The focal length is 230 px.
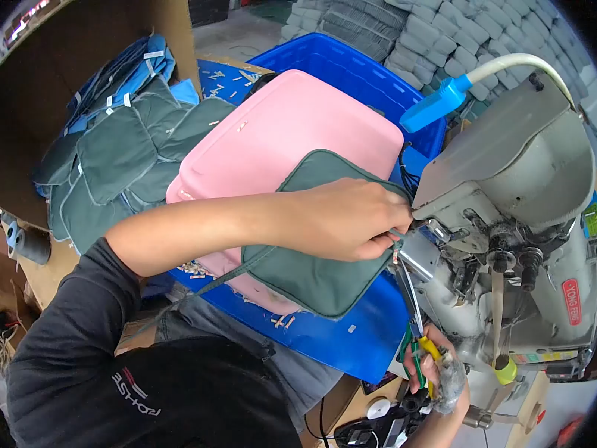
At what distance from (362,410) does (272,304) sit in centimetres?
59.6

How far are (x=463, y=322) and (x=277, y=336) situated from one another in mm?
324

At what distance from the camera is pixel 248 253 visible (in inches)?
10.97

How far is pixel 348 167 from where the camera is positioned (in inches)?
12.36

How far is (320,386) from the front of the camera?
44.6 centimetres

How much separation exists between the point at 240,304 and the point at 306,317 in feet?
0.389

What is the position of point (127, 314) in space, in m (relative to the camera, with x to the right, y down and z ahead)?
(-0.196, 0.103, 0.196)

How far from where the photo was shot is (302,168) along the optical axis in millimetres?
303

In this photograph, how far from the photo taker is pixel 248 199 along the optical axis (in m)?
0.205

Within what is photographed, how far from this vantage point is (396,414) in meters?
0.527

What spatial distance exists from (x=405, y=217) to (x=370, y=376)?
1.110 feet

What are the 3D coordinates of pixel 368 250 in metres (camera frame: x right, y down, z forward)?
(0.071, 0.026, 0.223)

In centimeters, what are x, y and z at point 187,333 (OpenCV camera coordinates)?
(-22.3, 22.1, 38.9)

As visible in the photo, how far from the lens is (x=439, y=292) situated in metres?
0.275

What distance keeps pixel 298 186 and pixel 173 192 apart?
0.181 meters

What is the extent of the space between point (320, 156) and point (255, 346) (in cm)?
38.3

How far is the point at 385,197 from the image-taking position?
195 mm

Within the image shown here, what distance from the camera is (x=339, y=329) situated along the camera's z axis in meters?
0.381
